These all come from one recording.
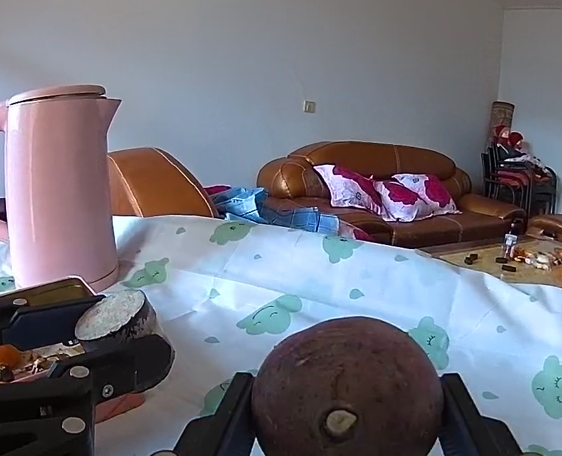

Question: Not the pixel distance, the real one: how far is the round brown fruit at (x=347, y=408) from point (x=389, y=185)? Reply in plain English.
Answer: It's about 278 centimeters.

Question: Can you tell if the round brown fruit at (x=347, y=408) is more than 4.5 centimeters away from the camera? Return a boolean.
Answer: true

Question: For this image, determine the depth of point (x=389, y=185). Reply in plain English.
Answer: Close to 275 centimeters.

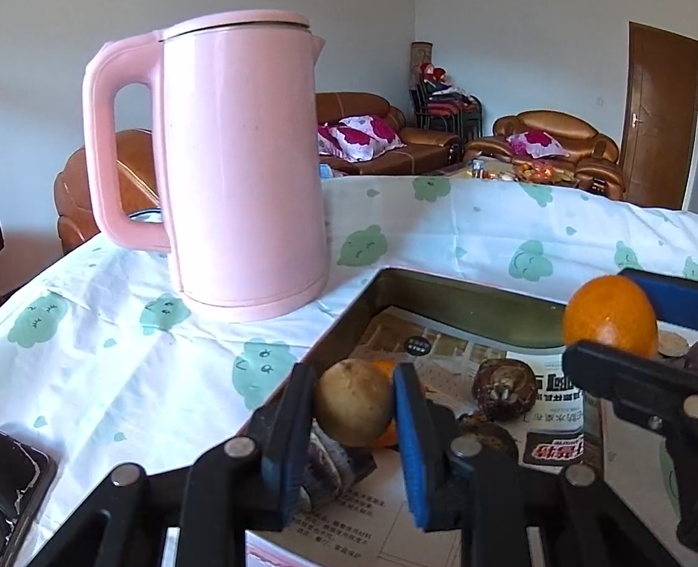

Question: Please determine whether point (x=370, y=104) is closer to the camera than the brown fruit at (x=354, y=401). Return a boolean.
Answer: false

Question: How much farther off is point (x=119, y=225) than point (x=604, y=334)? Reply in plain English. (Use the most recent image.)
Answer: Around 15 centimeters deeper.

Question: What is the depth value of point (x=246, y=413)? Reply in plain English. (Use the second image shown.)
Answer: Approximately 21 centimeters.

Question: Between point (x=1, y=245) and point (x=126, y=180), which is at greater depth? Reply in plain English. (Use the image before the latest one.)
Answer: Point (x=126, y=180) is deeper.

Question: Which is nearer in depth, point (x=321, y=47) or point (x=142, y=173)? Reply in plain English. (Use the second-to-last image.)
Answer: Point (x=142, y=173) is closest.

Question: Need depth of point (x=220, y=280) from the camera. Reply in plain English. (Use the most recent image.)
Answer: I'd estimate 27 centimeters.

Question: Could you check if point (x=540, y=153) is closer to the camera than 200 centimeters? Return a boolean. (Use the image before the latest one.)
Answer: false

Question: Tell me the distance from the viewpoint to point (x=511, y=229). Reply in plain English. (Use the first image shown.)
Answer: It's 302 centimeters away.

